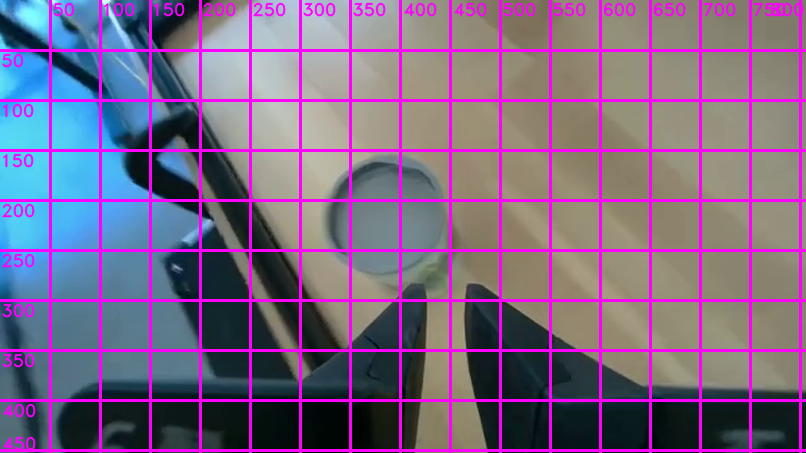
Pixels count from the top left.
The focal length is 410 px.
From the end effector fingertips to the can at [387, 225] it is 4.2 inches.
